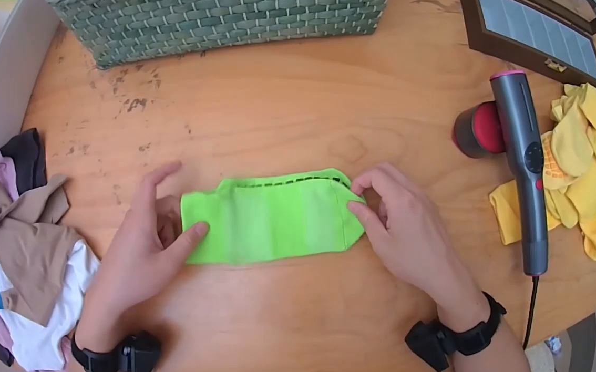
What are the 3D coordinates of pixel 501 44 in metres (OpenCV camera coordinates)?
(0.300, -0.203, 0.369)

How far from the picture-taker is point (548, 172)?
0.343 meters

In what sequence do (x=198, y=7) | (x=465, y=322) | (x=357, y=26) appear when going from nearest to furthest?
(x=465, y=322) < (x=198, y=7) < (x=357, y=26)

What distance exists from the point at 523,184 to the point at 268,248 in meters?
0.296

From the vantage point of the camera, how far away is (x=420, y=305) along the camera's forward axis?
1.116 feet

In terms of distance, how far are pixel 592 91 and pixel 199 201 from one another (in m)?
0.573

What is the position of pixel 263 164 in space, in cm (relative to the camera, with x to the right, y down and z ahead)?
(-3.9, -2.4, 36.3)

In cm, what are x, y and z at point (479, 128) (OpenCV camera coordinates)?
(21.0, -6.4, 32.6)

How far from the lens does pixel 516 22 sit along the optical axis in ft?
1.216

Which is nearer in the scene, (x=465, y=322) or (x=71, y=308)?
(x=465, y=322)

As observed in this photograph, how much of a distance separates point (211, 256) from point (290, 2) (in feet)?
0.935

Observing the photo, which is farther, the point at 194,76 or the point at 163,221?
the point at 194,76

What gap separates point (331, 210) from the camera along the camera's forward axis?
0.341m

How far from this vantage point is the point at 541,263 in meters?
0.295

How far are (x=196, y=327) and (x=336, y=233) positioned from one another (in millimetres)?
191

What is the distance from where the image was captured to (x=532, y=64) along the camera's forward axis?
376 millimetres

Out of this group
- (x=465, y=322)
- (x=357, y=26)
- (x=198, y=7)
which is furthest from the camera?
(x=357, y=26)

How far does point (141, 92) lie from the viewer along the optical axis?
0.376 m

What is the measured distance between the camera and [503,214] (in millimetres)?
348

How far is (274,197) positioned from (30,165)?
1.192ft

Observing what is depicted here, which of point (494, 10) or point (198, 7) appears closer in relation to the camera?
point (198, 7)

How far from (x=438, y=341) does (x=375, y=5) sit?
0.382m

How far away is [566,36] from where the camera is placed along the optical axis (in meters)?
0.379
